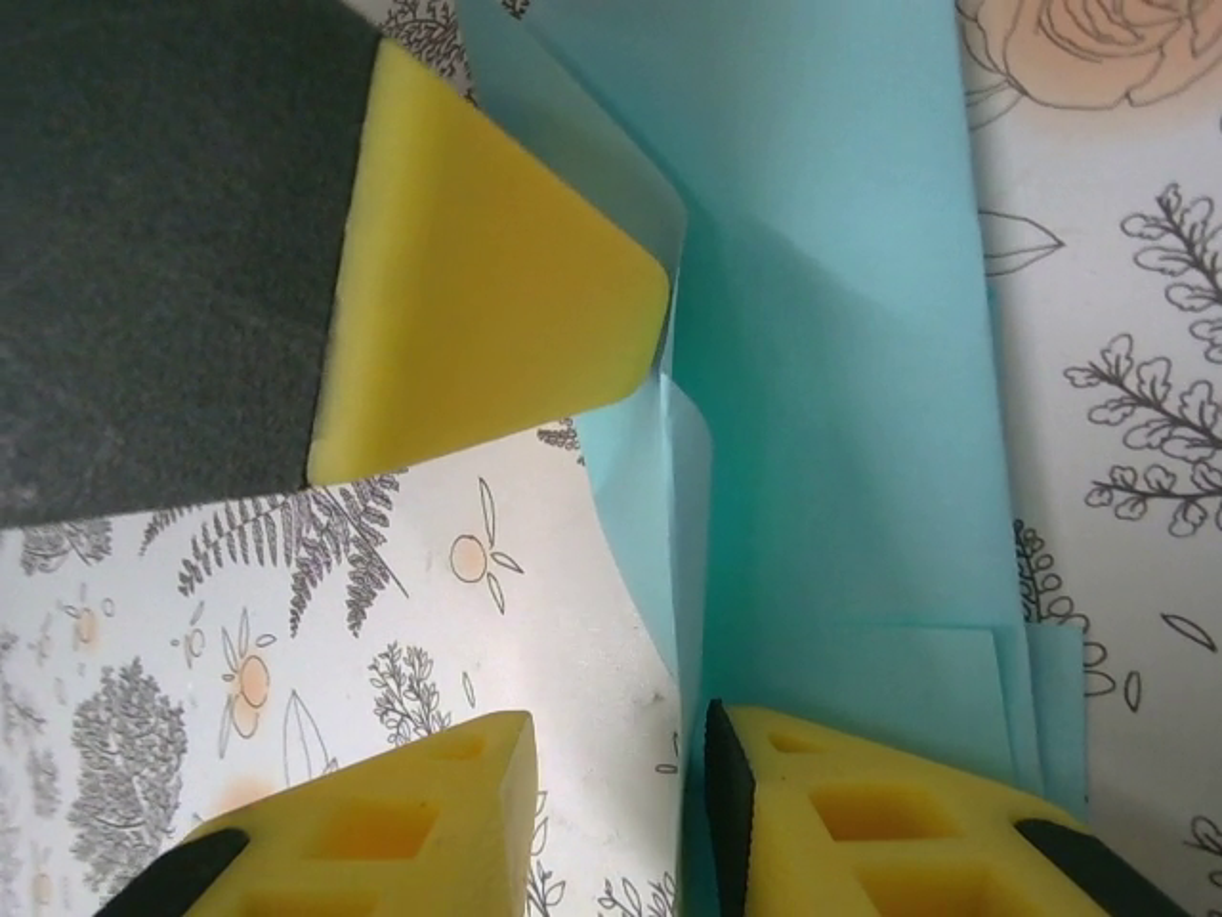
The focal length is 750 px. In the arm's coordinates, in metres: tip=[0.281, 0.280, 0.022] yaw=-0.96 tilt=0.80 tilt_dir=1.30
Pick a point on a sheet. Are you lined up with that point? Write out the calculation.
Sheet: at (841, 383)
Going straight down, the gripper lands at: (670, 726)
Error right in the picture ~ 0.027 m
Error up in the picture ~ 0.043 m
Picture right, in the arm's axes = (cos(yaw), sin(yaw)) = (cos(-0.96), sin(-0.96)) = (0.574, -0.819)
Picture up, in the arm's axes = (-sin(yaw), cos(yaw)) = (0.819, 0.574)
Move = error right * picture right + error up * picture up = 0.027 * (0.574, -0.819) + 0.043 * (0.819, 0.574) = (0.051, 0.003) m
Goal = tip + move = (0.281, 0.280) + (0.051, 0.003) = (0.332, 0.283) m
Distance to move = sqrt(0.051**2 + 0.003**2) = 0.051 m
Lined up (within 0.02 m)? 0.051 >= 0.02, so no
